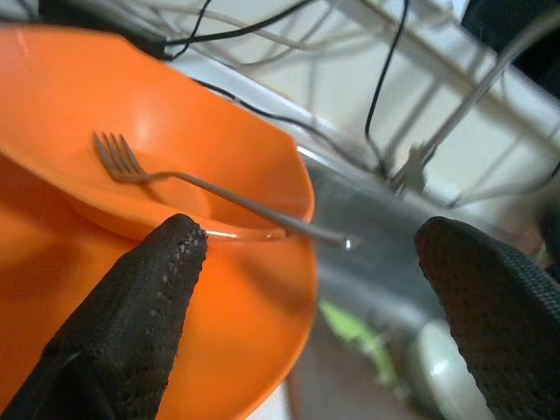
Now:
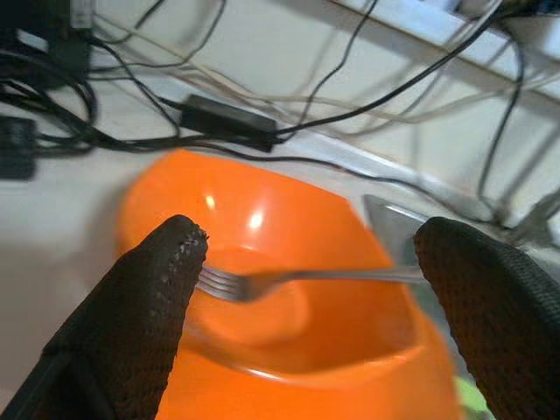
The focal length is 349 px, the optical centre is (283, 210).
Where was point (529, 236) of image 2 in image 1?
[405, 182]
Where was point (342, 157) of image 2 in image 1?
[239, 90]
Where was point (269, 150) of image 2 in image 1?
hidden
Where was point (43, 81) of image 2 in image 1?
out of view
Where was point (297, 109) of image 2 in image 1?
[189, 28]
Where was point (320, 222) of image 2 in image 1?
[191, 108]
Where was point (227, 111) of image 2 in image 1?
[104, 12]
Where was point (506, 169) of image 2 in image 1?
[391, 119]
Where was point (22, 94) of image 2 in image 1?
out of view
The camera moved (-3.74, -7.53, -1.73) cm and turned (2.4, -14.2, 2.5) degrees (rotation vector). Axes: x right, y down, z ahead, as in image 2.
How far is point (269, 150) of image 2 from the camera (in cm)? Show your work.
Match in image 1: hidden, so can't triangulate
Estimated depth ~ 49.3 cm
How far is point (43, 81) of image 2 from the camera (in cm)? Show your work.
Match in image 1: out of view, so can't triangulate
Estimated depth ~ 36.9 cm
